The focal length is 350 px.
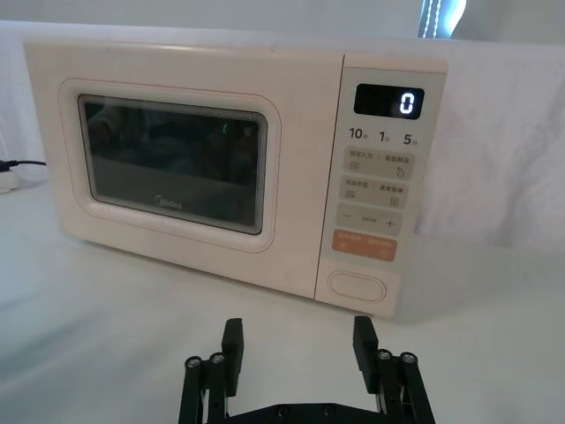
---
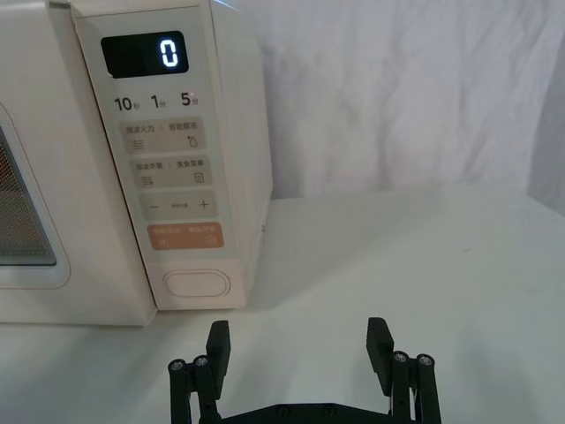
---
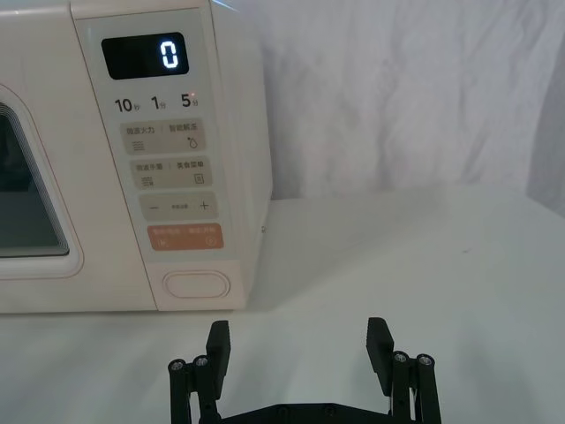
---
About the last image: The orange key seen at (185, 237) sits 10.6 inches from the camera.
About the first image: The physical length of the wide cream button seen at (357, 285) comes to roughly 2.2 inches.
